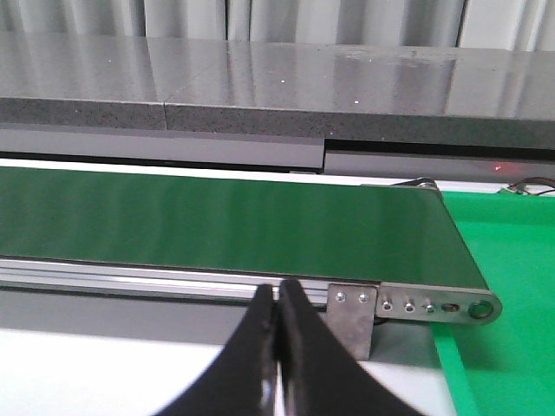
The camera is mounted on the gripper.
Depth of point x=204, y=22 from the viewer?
118.7 cm
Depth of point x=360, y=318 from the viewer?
30.5 cm
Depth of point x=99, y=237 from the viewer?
33.7 cm
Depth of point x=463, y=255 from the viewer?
32.7 cm
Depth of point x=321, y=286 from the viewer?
29.9 cm
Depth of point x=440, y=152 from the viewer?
60.2 cm
